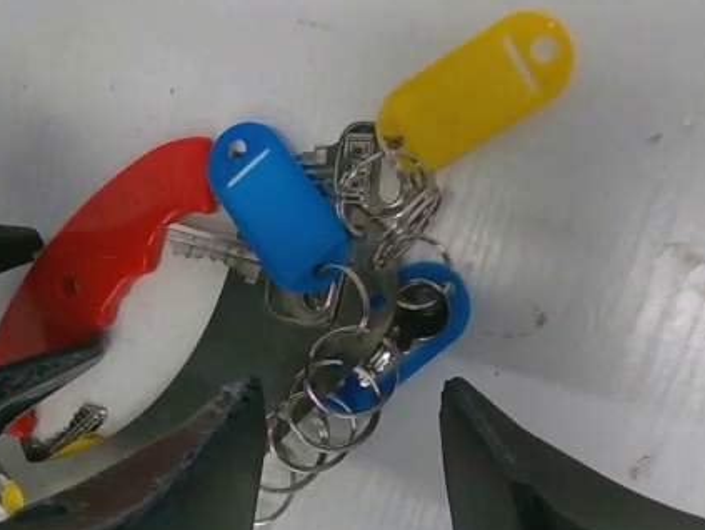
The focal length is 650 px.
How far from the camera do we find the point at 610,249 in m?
0.150

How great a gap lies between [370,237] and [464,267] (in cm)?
2.4

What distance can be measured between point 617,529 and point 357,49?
13.1cm

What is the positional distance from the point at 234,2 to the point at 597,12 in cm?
9.0

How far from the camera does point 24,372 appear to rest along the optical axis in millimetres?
156

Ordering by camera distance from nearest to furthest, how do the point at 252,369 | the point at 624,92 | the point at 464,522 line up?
the point at 464,522
the point at 624,92
the point at 252,369

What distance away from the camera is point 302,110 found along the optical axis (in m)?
0.170

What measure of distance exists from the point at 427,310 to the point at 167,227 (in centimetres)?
7.5

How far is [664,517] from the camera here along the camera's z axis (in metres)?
0.072

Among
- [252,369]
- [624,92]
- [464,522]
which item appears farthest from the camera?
[252,369]

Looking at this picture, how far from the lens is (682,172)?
145 millimetres

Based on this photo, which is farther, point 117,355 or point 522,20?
point 117,355

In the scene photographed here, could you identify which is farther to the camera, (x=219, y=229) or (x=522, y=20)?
(x=219, y=229)

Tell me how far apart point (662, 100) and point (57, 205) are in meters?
0.163

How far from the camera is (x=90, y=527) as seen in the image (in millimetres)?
64

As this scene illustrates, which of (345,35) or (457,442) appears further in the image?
(345,35)

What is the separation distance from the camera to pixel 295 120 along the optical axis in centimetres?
17.0

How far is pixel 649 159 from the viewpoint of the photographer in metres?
0.147

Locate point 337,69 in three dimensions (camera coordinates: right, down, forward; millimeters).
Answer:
(-4, -49, 167)

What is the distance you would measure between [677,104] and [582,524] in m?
0.111

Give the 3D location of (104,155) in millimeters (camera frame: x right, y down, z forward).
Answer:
(-70, -31, 187)

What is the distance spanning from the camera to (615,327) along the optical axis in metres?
0.150

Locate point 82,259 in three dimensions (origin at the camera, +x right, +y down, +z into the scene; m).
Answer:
(-0.076, -0.001, 0.184)
